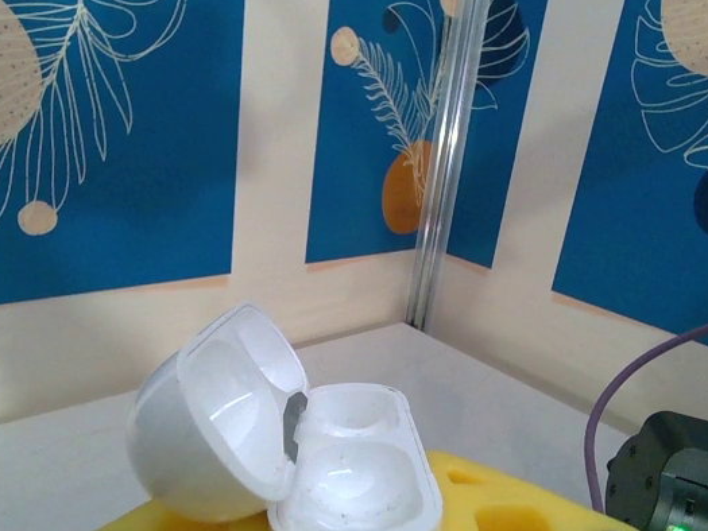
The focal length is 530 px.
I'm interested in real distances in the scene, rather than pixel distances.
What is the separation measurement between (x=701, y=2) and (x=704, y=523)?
2.129 feet

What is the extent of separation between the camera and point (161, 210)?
24.62 inches

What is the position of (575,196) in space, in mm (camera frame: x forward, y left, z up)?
(783, -325, 102)

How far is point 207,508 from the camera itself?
0.207ft

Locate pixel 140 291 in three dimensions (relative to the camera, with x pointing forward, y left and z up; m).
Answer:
(0.635, 0.257, -0.032)

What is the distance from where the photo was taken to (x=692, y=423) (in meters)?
0.268

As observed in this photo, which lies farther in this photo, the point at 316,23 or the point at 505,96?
the point at 505,96

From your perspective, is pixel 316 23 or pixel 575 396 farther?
pixel 575 396

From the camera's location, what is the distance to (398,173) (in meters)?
0.885

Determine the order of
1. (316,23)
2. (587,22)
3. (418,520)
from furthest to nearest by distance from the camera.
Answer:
(587,22), (316,23), (418,520)

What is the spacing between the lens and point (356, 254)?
0.871 meters

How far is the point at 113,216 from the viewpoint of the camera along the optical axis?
1.935 ft

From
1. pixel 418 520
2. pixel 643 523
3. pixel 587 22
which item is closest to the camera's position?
pixel 418 520

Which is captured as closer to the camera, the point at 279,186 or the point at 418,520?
the point at 418,520

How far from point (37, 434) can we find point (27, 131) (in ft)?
1.009

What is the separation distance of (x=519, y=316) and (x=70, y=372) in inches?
25.77

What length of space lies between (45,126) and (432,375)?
576mm

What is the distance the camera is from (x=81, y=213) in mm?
566

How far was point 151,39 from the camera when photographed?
56.6cm

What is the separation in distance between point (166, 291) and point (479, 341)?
0.539 m

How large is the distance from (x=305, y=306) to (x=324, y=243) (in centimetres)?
10.3

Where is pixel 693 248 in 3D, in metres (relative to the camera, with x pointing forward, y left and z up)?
(0.674, -0.433, 0.021)

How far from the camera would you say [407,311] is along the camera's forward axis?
3.305 ft
